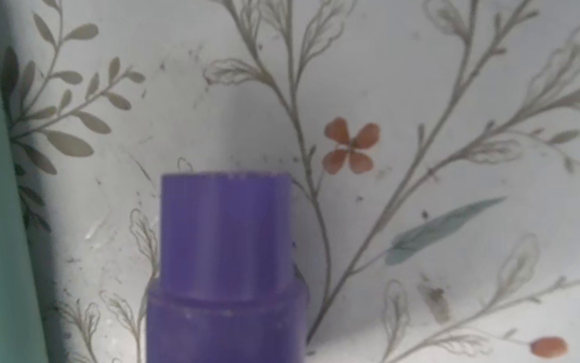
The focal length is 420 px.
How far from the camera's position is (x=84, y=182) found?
11.2 centimetres

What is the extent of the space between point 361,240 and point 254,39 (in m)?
0.054

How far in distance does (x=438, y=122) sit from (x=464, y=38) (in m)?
0.017

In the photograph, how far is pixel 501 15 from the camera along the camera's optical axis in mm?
104

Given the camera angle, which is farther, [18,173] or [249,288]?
[18,173]

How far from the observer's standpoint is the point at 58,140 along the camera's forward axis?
0.111m

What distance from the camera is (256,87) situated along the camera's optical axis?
107 millimetres

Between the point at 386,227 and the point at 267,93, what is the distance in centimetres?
4.4

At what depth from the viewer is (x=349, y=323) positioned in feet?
0.378

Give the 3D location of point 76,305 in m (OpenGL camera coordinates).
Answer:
(-0.065, -0.035, -0.117)

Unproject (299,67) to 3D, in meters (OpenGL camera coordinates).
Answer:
(0.001, 0.025, -0.106)

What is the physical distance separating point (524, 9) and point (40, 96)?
11.9 cm

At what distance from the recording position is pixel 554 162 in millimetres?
108

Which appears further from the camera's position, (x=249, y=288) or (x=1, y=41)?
(x=1, y=41)

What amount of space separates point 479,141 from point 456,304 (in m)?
0.039

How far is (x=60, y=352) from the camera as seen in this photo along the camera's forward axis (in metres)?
0.119

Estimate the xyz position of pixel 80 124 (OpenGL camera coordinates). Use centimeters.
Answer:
(-5.8, 1.5, -11.0)

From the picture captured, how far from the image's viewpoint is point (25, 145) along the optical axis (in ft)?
0.364

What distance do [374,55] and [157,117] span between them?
2.19 inches

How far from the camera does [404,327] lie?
115 millimetres
